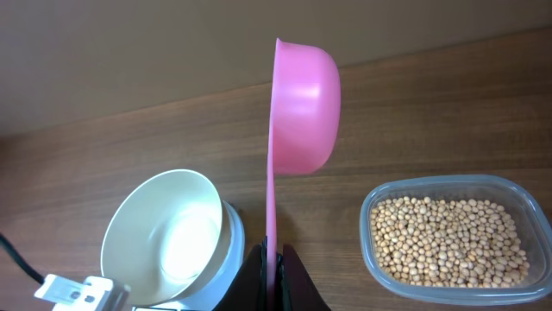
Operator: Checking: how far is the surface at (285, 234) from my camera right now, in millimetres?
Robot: About 393 mm.
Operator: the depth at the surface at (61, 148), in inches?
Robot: About 27.6 in.
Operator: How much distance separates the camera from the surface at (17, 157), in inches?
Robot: About 29.3 in.
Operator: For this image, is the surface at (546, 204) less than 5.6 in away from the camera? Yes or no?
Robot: No.
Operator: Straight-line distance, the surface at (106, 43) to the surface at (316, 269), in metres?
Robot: About 0.541 m.
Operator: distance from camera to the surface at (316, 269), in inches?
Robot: About 14.0 in.
